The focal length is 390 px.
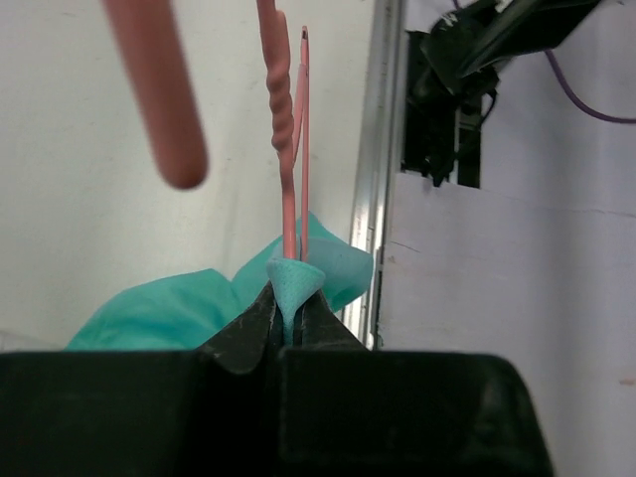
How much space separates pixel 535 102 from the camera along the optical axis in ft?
1.833

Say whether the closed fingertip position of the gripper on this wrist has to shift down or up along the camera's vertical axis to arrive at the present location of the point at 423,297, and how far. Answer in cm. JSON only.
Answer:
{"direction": "down", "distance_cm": 5.0}

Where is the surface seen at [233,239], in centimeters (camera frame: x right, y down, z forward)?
(-8.8, -0.3, 44.5)

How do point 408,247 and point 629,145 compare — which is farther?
point 629,145

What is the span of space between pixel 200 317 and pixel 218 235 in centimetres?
9.4

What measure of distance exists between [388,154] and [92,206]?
0.354m

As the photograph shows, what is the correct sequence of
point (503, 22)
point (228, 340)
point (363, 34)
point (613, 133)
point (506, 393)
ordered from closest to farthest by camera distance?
point (506, 393), point (228, 340), point (503, 22), point (363, 34), point (613, 133)

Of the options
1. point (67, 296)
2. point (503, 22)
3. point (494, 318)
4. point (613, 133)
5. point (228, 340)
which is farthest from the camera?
point (613, 133)

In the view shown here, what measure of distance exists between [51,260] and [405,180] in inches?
16.40

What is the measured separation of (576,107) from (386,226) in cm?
35.9

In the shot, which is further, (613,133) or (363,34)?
(613,133)

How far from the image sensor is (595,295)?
51.8 cm

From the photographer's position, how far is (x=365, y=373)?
33 mm

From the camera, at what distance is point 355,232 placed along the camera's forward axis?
1.551 ft

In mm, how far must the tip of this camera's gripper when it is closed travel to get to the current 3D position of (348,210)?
335

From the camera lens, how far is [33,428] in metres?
0.031

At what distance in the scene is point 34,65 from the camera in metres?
0.442

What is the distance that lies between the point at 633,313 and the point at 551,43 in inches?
15.36

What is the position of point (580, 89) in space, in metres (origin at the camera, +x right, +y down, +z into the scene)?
(0.403, -0.227, 0.574)

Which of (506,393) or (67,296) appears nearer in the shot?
(506,393)

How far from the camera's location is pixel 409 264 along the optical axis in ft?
1.559

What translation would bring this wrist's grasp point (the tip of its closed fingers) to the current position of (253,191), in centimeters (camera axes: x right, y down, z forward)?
(-6.1, -7.7, 31.0)

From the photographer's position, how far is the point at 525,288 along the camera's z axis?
1.644 ft

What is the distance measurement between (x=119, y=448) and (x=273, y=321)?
0.233ft

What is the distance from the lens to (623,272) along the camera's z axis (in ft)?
1.746

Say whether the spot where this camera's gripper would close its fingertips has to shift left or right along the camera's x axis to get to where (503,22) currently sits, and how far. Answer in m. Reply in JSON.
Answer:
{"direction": "right", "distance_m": 0.179}

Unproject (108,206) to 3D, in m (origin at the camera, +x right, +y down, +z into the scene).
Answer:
(-0.223, -0.040, 0.428)
